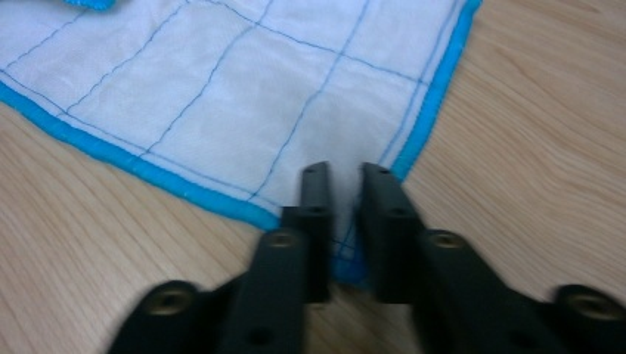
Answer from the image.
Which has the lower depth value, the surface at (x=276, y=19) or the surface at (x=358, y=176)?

the surface at (x=358, y=176)

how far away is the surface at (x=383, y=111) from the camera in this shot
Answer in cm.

12.1 cm

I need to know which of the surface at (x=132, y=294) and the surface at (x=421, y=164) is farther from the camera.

the surface at (x=421, y=164)

